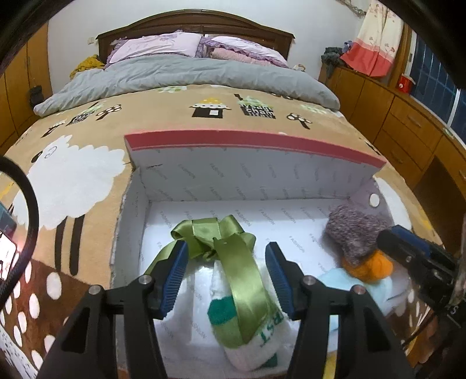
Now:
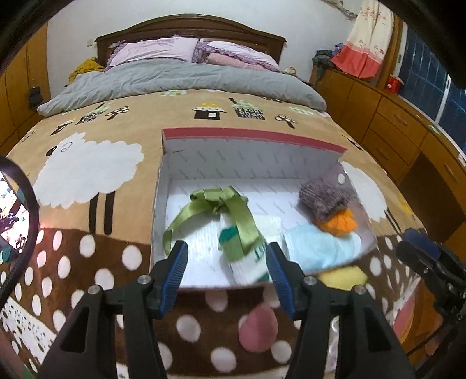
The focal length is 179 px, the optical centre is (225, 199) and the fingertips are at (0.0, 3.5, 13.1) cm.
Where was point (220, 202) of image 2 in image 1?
[213, 245]
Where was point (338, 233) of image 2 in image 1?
[371, 280]
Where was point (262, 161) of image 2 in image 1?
[276, 177]
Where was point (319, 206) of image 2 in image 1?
[354, 246]
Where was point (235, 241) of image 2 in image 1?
[231, 327]
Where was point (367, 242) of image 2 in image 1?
[401, 287]
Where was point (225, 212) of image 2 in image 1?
[222, 261]
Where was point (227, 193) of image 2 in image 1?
[225, 227]
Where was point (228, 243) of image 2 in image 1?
[222, 329]
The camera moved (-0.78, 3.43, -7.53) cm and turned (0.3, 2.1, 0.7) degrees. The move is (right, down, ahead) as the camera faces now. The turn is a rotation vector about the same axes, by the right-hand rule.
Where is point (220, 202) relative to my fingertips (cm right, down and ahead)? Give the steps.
Match in image 1: (213, 245)
Lens distortion: small
With the camera's turn undone = (213, 245) rotated by (-0.3, -2.1, -0.7) degrees = (207, 246)
Parallax in y = 246 − 202 = 44 px
Pixels from centre = 246 − 199 = 47 px
Depth = (focal length × move down − pixels from centre × move ahead) ÷ parallax = (179 × 3.43 − 47 × (-7.53)) ÷ 44 = (613.97 − (-353.91)) ÷ 44 = 967.88 ÷ 44 = 22.0 cm
Right of the camera = (x − centre x) × depth ÷ focal length = (220 − 225) × 22.0 ÷ 179 = -0.6 cm
Down from the camera = (y − centre y) × depth ÷ focal length = (202 − 199) × 22.0 ÷ 179 = 0.4 cm
Offset = (right, down, depth) − fingertips = (-0.6, 0.4, 22.0) − (0.0, 3.5, 13.1) = (-0.6, -3.1, 8.9) cm
Would the fingertips close on that exact spot? no
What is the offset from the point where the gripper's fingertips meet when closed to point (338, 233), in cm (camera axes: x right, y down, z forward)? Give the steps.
Match in image 1: (371, 280)
Lens distortion: too large to triangulate
Estimated depth ≈ 20.1 cm
Right of the camera ≈ 15.2 cm
Down from the camera ≈ 4.6 cm
Offset = (right, down, depth) − fingertips = (15.2, 4.6, 20.1) − (0.0, 3.5, 13.1) = (15.2, 1.1, 7.0) cm
Would the fingertips close on that exact spot? no
